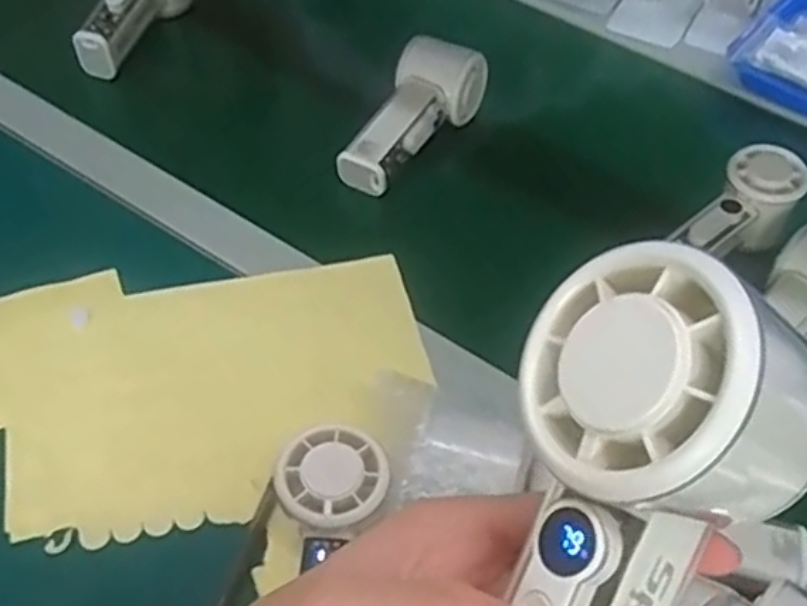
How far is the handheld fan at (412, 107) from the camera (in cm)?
68.6
